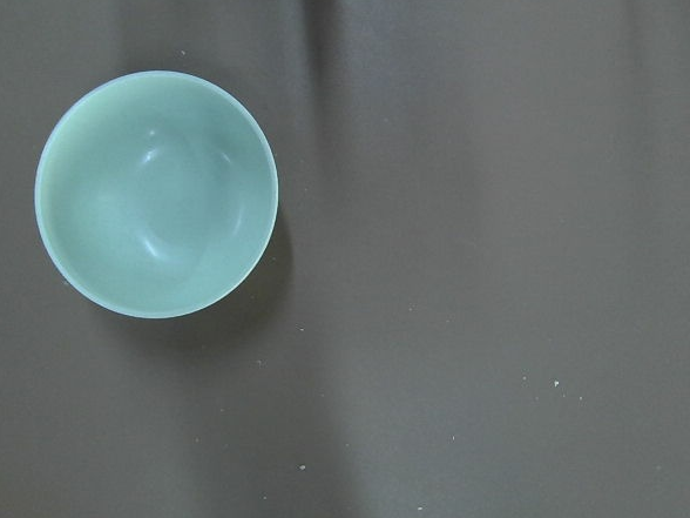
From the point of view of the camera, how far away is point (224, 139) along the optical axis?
325 millimetres

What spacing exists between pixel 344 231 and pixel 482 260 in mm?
89

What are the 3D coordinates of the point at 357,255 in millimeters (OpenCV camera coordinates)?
(8, -2, 345)

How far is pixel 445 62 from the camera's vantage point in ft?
1.132

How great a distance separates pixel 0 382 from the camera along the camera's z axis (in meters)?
0.348

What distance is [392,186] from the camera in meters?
0.345

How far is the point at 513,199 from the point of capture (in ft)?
1.127

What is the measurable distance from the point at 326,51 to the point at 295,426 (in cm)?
24.2

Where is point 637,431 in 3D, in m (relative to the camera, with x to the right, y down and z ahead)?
(0.182, 0.107, 0.341)

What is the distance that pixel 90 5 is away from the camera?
351 mm

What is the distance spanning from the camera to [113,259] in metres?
0.327

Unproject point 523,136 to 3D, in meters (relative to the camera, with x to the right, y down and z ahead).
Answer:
(0.113, -0.077, 0.344)

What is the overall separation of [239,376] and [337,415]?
6.7cm

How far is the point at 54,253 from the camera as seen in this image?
29.5cm

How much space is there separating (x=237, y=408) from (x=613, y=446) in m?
0.237

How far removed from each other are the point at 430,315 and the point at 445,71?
156 mm

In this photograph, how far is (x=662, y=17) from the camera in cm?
34.2

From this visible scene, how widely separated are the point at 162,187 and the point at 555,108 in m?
0.254
